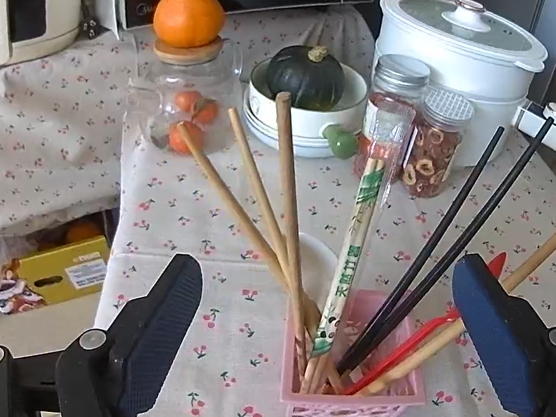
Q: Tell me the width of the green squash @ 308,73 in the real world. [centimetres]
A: 9.6 cm.
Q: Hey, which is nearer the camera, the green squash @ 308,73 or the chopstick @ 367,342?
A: The chopstick.
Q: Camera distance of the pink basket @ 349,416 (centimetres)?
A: 19.7 cm.
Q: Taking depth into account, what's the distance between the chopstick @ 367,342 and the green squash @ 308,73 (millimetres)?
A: 323 mm.
